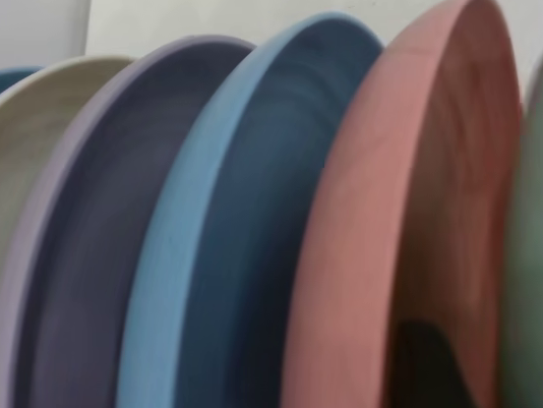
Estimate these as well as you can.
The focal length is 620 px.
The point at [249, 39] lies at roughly 358 mm from the camera.
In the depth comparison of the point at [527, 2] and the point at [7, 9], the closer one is the point at [527, 2].
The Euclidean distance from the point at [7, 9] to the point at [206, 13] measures 138 mm.
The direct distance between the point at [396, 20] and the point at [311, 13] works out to 48 mm.
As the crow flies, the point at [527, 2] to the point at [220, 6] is 167 mm.
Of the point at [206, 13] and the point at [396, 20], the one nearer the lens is the point at [396, 20].
